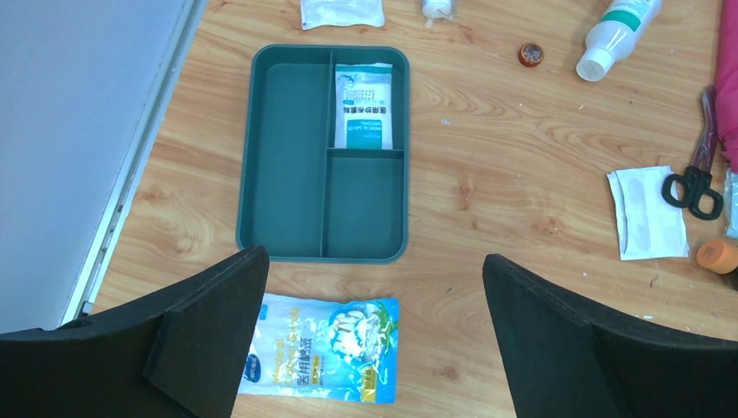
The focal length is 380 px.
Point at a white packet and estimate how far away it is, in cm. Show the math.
Location: (365, 78)
Edge pixels: (337, 106), (391, 106)
Apparent size = 391 - 337 = 54 px
Real size ≈ 5.6 cm
Depth = focal length * real size / apparent size = 380 * 5.6 / 54 = 39.4 cm
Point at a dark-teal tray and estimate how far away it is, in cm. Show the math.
Location: (324, 193)
Edge pixels: (321, 261), (326, 46)
Apparent size = sqrt((326 - 321)^2 + (261 - 46)^2) = 215 px
Real size ≈ 21.8 cm
Depth = focal length * real size / apparent size = 380 * 21.8 / 215 = 38.5 cm
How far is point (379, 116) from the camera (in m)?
0.386
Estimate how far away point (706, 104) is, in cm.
39.0
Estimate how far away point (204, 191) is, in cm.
37.7
